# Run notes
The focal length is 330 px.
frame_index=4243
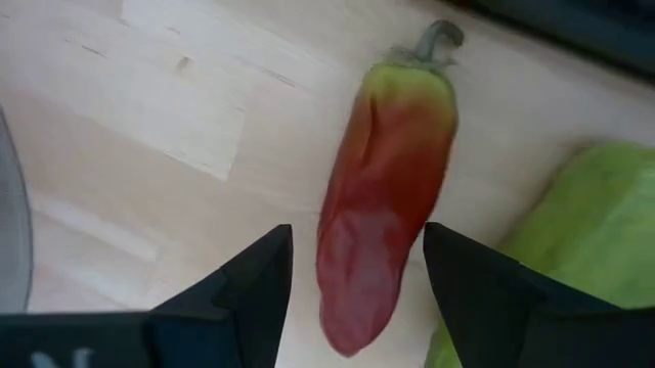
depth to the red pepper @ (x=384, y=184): 11 cm
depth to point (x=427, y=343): 15 cm
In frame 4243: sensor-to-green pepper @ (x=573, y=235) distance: 10 cm
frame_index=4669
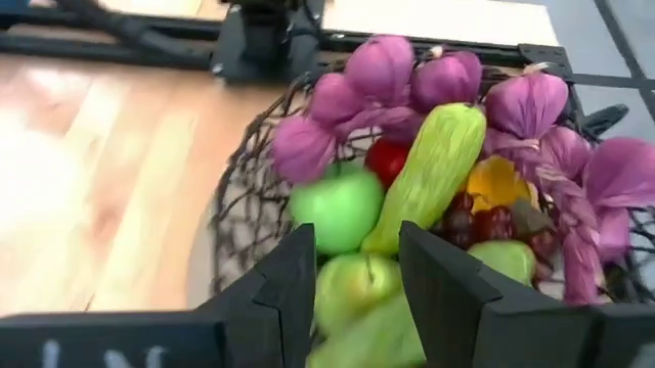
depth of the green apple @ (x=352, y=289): 22 cm
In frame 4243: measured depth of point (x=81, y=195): 16 cm
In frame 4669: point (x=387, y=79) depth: 23 cm
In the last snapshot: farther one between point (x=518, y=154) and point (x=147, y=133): Point (x=147, y=133)
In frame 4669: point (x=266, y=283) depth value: 7 cm
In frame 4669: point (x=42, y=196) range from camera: 33 cm
